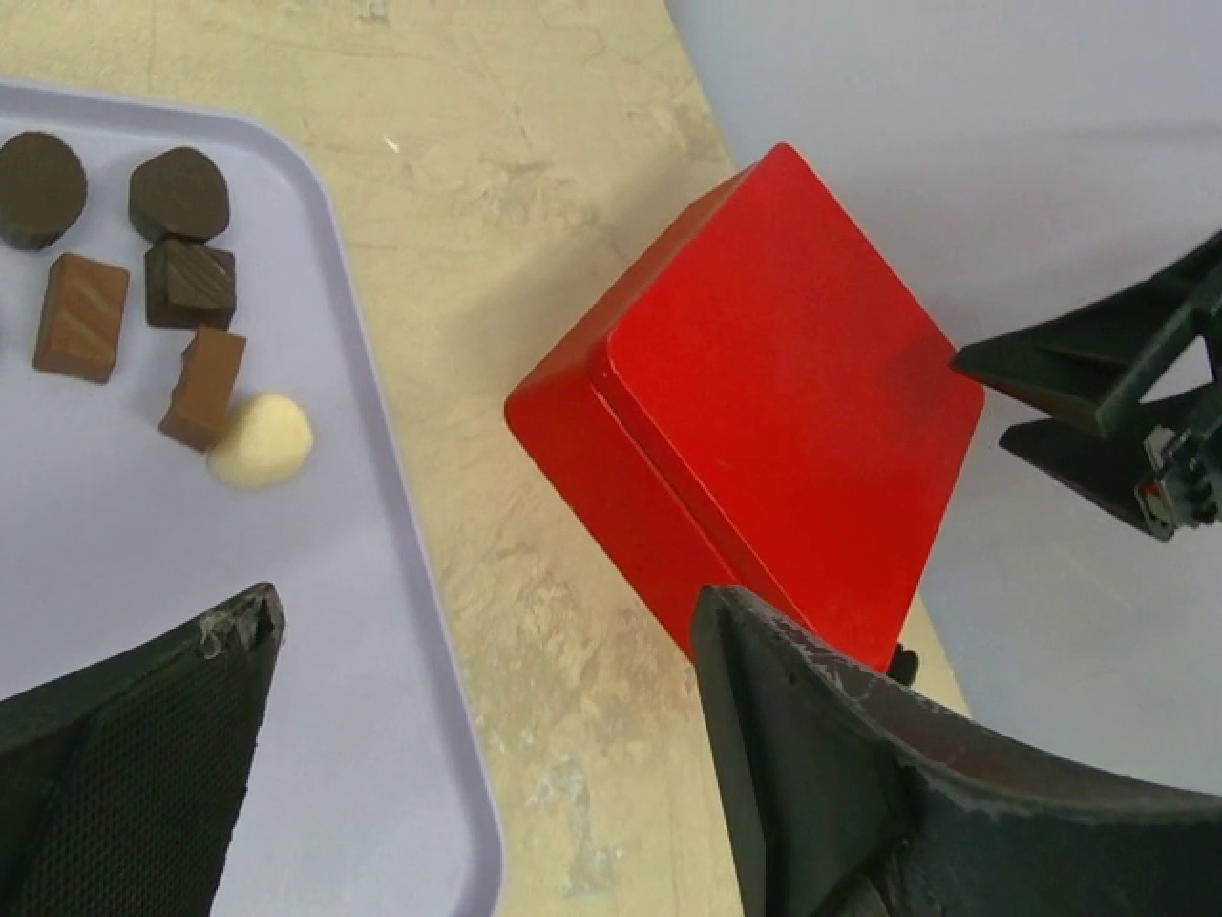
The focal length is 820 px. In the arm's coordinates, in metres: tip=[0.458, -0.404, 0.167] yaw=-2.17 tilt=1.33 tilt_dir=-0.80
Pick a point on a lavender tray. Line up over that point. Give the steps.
Lavender tray: pixel (107, 574)
Going straight down, the gripper lands at: (222, 702)
Error right in the image ≈ -0.041 m
Error up in the image ≈ 0.031 m
Image right, in the arm's axes = (cos(yaw), sin(yaw)) = (cos(-2.17), sin(-2.17)) = (-0.564, -0.826)
Image up, in the arm's axes = (-sin(yaw), cos(yaw)) = (0.826, -0.564)
Move = error right × image right + error up × image up = -0.041 × (-0.564, -0.826) + 0.031 × (0.826, -0.564) = (0.049, 0.016) m
Target = tip + move = (0.458, -0.404) + (0.049, 0.016) = (0.507, -0.388) m
Distance to move = √(0.049² + 0.016²) = 0.052 m
Lined up before the move (within 0.02 m)? 0.052 ≥ 0.02, so no
